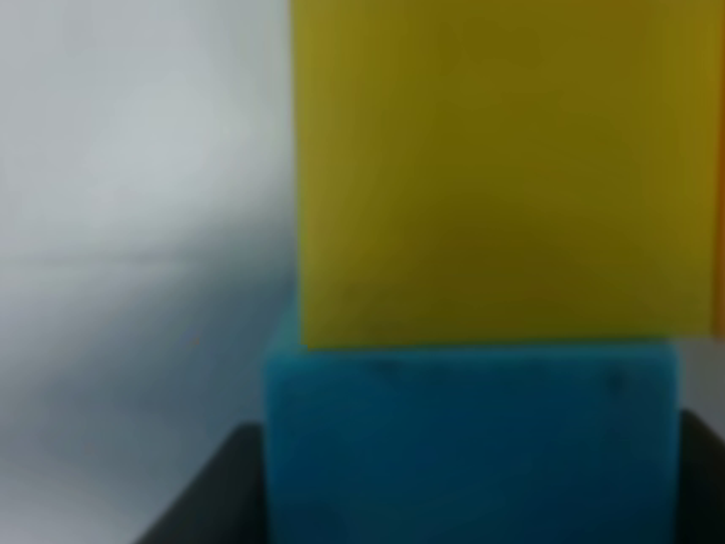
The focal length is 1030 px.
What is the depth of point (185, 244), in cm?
13.1
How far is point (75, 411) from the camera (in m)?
0.133
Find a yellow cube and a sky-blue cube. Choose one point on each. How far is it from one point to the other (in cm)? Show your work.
Yellow cube: at (504, 127), depth ≈ 9.5 cm
Sky-blue cube: at (470, 472), depth ≈ 9.7 cm
Offset in the image plane ≈ 3.3 cm
Depth offset = 9.7 − 9.5 = 0.2 cm
Total distance = √(offset in the image plane² + depth offset²) = √(3.3² + 0.2²) = 3.3 cm
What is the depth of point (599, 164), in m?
0.097
